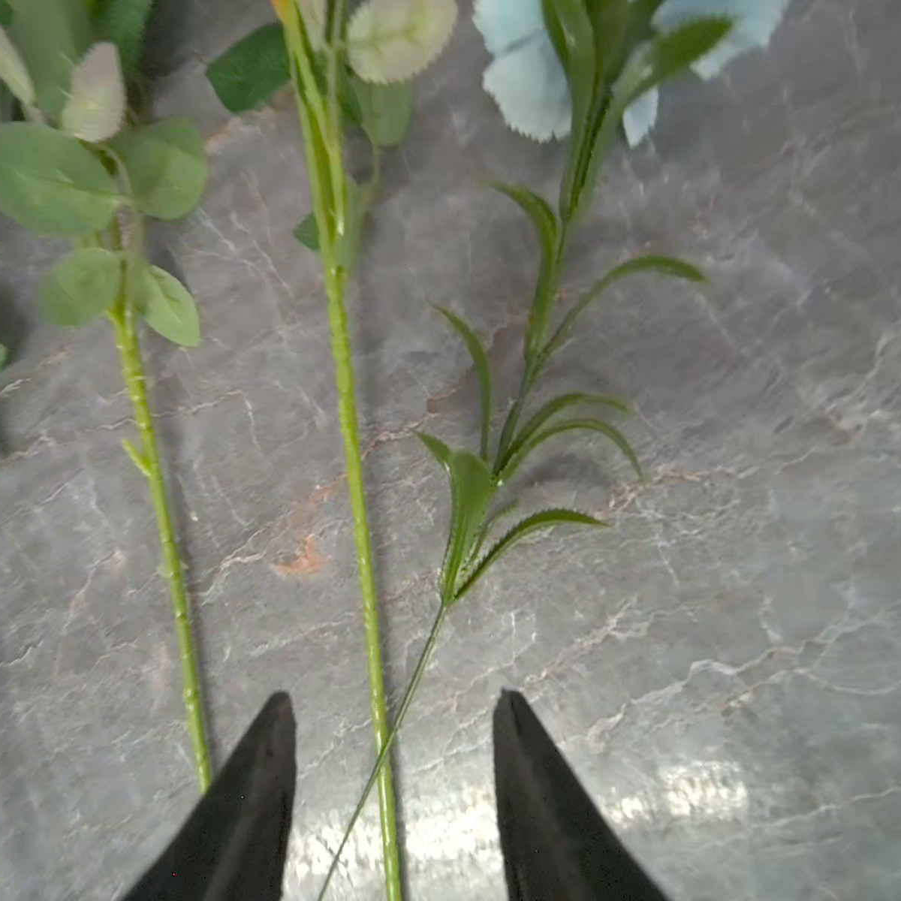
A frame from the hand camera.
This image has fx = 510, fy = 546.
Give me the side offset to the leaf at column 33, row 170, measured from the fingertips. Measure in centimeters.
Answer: 11.0 cm to the left to line up with the leaf at column 33, row 170.
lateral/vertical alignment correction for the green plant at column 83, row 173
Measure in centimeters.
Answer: Shift 10.1 cm to the left and 8.7 cm up.
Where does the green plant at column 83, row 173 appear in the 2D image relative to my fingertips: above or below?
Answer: In the 2D image, the green plant at column 83, row 173 is above the fingertips.
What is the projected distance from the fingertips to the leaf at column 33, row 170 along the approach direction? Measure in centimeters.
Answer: 10.9 cm forward.
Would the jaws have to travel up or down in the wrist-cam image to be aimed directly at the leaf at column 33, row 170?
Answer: In the picture, up.
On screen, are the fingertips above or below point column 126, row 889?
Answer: In the shot, the fingertips are above point column 126, row 889.
